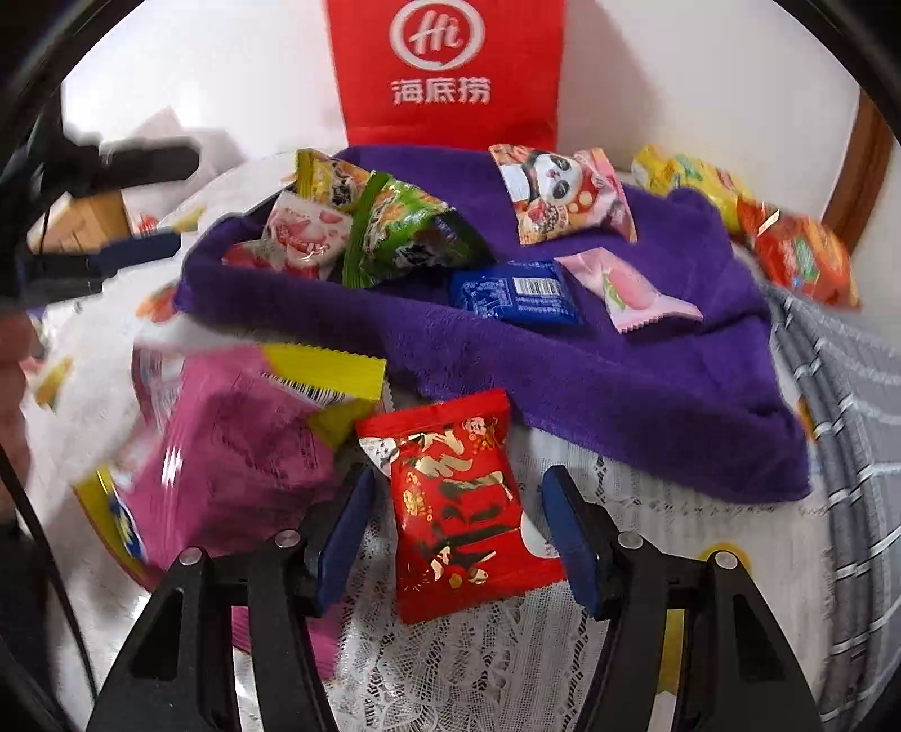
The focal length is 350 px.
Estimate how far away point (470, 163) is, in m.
0.245
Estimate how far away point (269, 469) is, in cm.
8.7
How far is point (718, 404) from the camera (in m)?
0.093
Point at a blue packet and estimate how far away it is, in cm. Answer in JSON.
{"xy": [523, 293], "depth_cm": 15.1}
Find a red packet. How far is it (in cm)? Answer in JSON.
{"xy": [471, 547], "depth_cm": 9.2}
